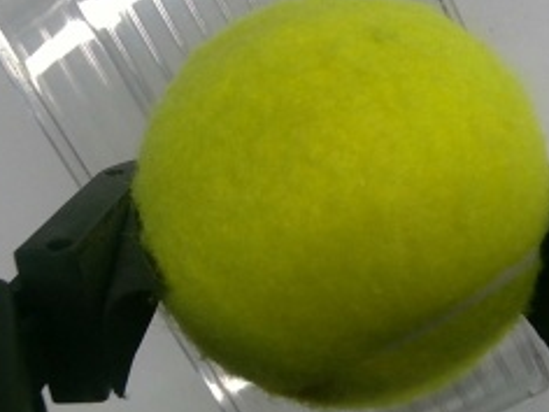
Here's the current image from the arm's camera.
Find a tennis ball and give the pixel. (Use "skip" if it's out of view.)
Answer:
(340,194)
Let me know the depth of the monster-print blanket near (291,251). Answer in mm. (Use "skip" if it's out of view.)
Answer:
skip
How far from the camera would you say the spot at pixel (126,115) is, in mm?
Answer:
approximately 195 millimetres
